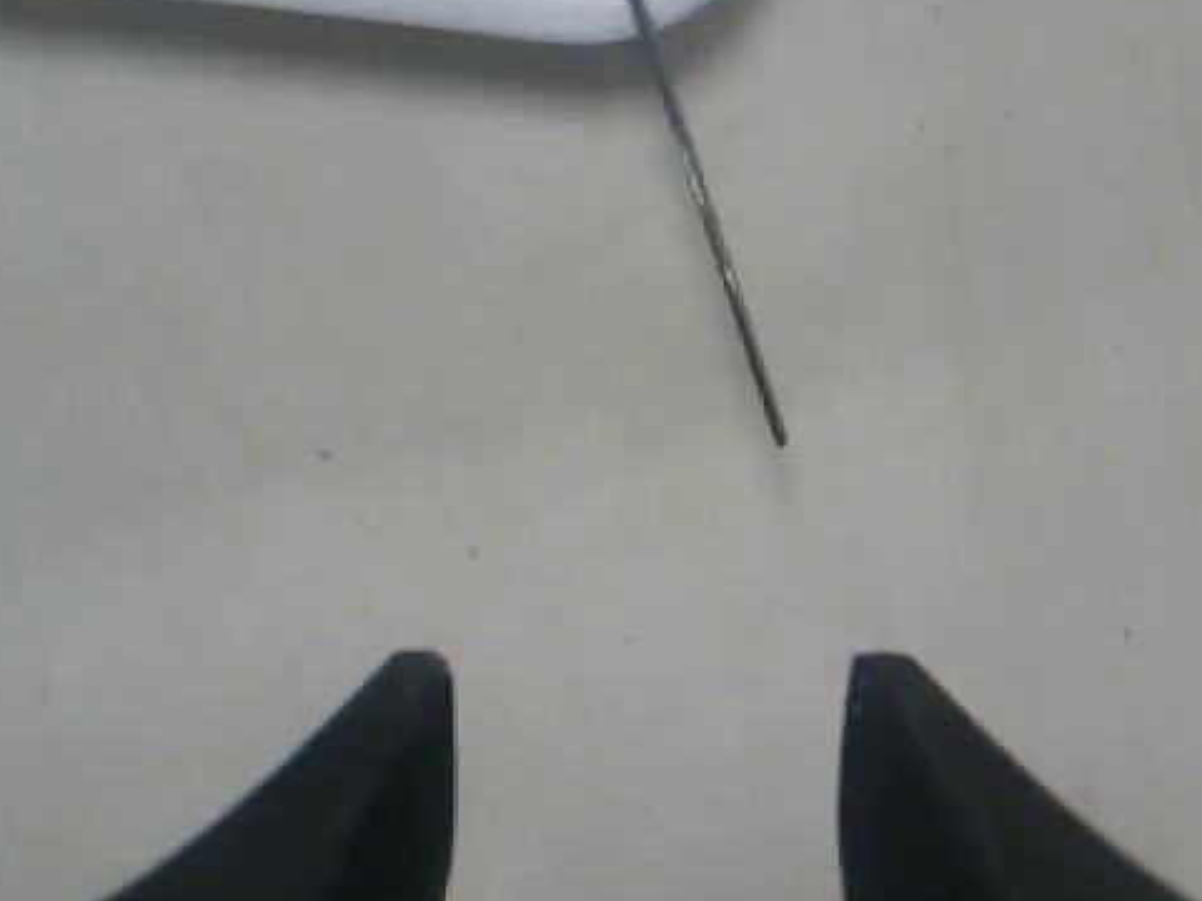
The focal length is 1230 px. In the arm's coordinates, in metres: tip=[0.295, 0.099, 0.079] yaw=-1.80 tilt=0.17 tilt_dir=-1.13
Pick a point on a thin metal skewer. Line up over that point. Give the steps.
Thin metal skewer: at (744, 321)
Spot straight below the gripper: (574, 462)
Error right in the image: about 0.029 m
Error up in the image: about 0.024 m
Image right, in the arm's axes = (cos(yaw), sin(yaw)) = (cos(-1.80), sin(-1.80)) = (-0.227, -0.974)
Image up, in the arm's axes = (-sin(yaw), cos(yaw)) = (0.974, -0.227)
Move = error right * image right + error up * image up = 0.029 * (-0.227, -0.974) + 0.024 * (0.974, -0.227) = (0.017, -0.034) m
New position = tip + move = (0.295, 0.099) + (0.017, -0.034) = (0.312, 0.065) m
Distance to move = sqrt(0.017^2 + (-0.034)^2) = 0.038 m
Lined up already (within 0.02 m)? 0.038 >= 0.02, so no
